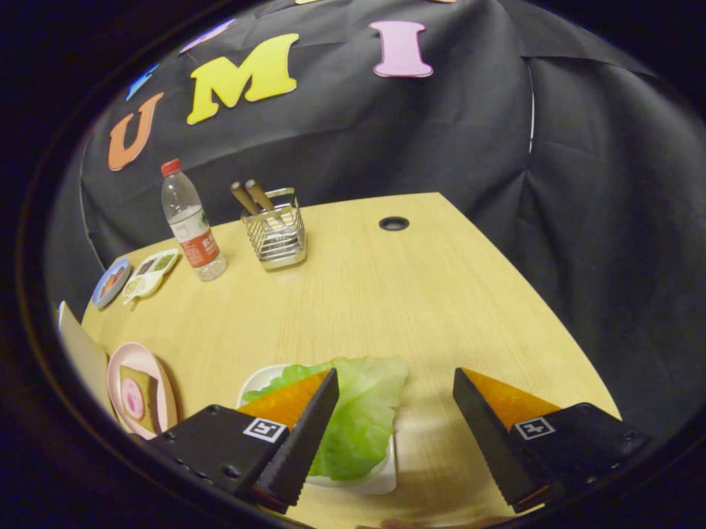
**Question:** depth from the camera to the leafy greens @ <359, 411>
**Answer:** roughly 15.6 centimeters

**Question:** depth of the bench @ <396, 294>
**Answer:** roughly 29.0 centimeters

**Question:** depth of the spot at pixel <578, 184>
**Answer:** roughly 35.7 centimeters

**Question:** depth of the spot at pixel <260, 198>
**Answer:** roughly 26.9 centimeters

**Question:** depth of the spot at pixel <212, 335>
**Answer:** roughly 26.6 centimeters

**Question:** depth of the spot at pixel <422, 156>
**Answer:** roughly 60.6 centimeters

